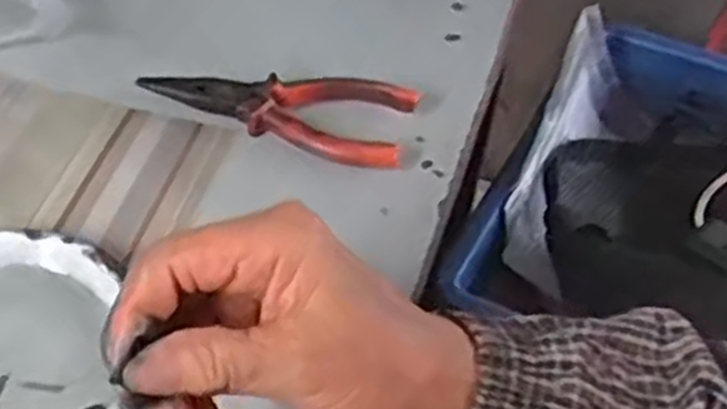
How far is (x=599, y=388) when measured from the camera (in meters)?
0.350

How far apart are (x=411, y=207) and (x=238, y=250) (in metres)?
0.181

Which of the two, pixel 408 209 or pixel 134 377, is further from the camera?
pixel 408 209

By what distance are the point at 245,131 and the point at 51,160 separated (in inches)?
4.04

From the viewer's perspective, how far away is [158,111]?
50.1cm

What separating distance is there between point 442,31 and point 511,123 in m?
0.743

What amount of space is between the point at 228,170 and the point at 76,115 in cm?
9.6

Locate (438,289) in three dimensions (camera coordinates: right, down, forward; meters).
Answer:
(0.041, 0.048, 0.535)

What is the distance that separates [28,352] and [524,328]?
0.206 metres

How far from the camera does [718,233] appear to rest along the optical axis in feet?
1.915

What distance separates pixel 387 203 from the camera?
46.6 cm

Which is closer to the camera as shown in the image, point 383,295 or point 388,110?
point 383,295

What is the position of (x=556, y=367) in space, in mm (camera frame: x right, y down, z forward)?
(66, 57, 339)

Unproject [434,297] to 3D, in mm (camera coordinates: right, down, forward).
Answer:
(39, 52, 534)

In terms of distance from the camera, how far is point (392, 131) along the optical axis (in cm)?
50.3

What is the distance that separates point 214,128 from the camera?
1.615ft

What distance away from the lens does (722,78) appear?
0.686m

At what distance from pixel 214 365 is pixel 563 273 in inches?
14.73

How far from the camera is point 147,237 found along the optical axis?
0.446 meters

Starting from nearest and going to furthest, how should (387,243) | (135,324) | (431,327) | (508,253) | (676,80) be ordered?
(135,324) < (431,327) < (387,243) < (508,253) < (676,80)

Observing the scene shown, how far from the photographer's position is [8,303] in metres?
0.402

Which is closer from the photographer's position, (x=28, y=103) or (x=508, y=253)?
(x=28, y=103)

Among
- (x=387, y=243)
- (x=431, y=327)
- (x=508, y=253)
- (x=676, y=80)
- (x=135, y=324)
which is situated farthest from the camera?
(x=676, y=80)
